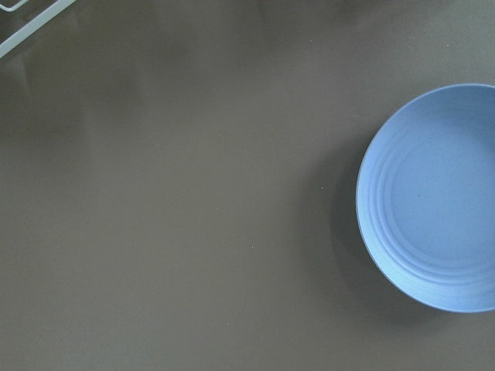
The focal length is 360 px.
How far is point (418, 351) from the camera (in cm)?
38.3
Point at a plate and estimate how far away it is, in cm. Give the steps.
Pixel: (433, 201)
Opposite edges: (425, 93), (425, 304)
Apparent size = 304 - 93 = 211 px
Physical size ≈ 21.0 cm
Depth = focal length · physical size / apparent size = 360 · 21.0 / 211 = 35.8 cm
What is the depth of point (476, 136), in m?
0.378
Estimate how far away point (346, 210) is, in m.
0.380
